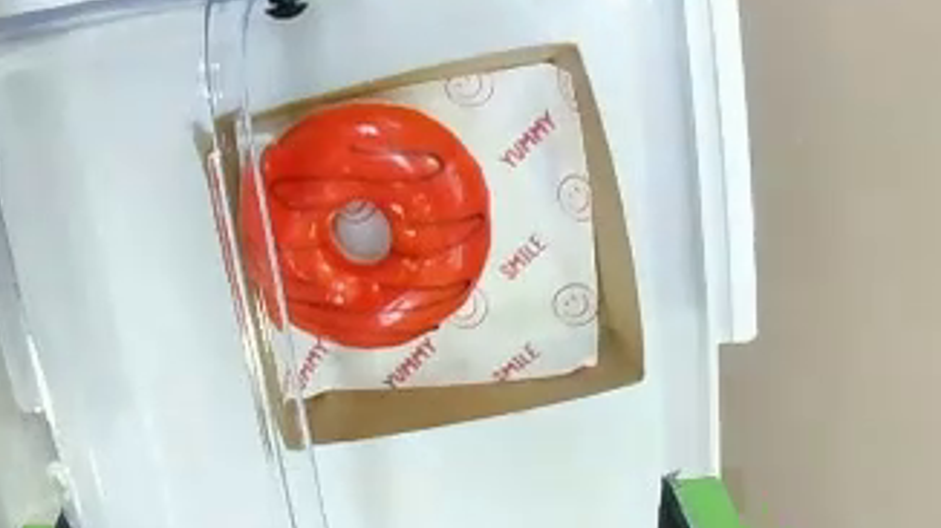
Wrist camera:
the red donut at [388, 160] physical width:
9 cm
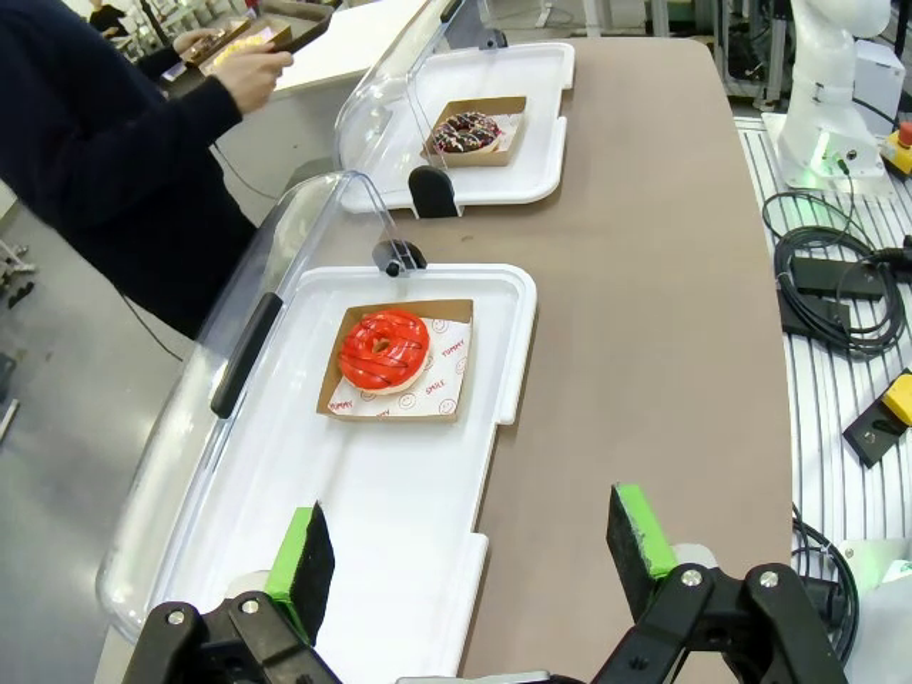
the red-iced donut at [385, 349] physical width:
9 cm
